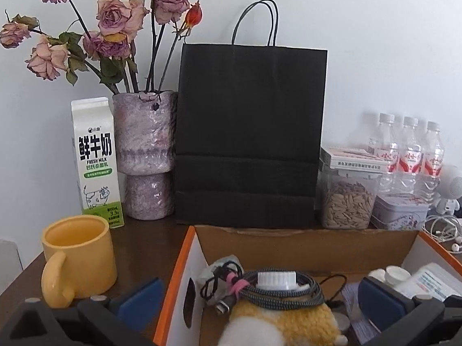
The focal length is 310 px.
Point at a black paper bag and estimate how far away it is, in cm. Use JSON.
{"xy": [251, 128], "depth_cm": 50.4}
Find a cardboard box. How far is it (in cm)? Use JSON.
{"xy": [306, 238], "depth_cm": 39.3}
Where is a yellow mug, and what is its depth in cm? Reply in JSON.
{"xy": [78, 258], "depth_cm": 30.0}
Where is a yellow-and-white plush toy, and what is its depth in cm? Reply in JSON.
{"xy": [284, 325], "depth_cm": 24.8}
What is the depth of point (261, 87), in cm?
48.5
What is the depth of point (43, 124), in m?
0.572
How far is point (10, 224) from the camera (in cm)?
65.3
